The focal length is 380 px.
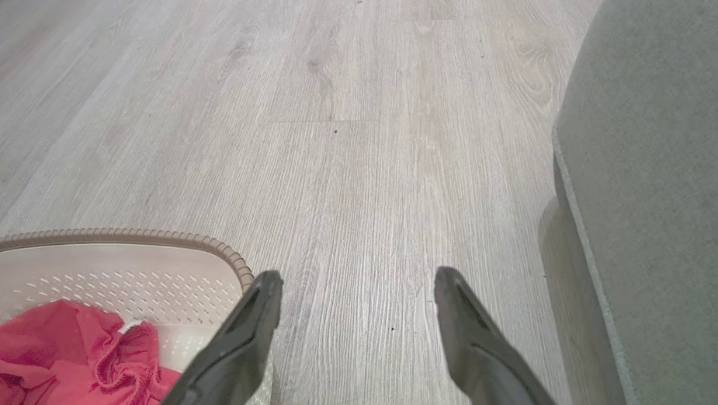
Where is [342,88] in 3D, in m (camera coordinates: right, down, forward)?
(-0.028, -0.200, 0.695)

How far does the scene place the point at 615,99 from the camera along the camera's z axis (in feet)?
0.937

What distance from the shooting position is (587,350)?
1.253ft

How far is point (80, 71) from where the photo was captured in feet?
2.667

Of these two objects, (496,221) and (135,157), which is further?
(135,157)

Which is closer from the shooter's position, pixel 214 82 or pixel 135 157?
pixel 135 157

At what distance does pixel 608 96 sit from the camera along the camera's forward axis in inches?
11.60

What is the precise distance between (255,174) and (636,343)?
487 mm

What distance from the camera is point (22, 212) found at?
57.2 centimetres

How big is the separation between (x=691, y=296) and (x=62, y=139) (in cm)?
86.1

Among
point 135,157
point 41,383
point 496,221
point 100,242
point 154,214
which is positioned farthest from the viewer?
point 135,157

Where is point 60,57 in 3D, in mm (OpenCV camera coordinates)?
(-675, -327, 866)

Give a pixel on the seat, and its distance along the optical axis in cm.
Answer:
(712, 172), 19.6 cm

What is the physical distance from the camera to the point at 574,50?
705 mm

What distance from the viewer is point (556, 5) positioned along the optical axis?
81.6 centimetres

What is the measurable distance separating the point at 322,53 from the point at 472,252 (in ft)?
1.681

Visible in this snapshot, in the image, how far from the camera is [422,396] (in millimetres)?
367

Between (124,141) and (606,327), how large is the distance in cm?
71.6
